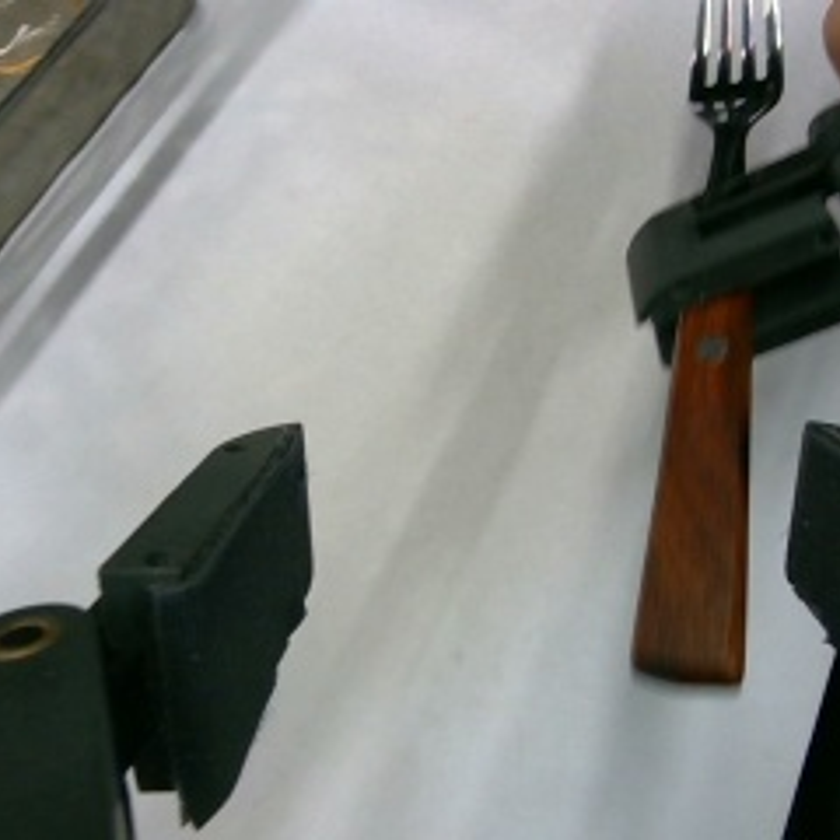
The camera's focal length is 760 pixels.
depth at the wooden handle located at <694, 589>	11.9 centimeters
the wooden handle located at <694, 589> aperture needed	1.4 centimeters
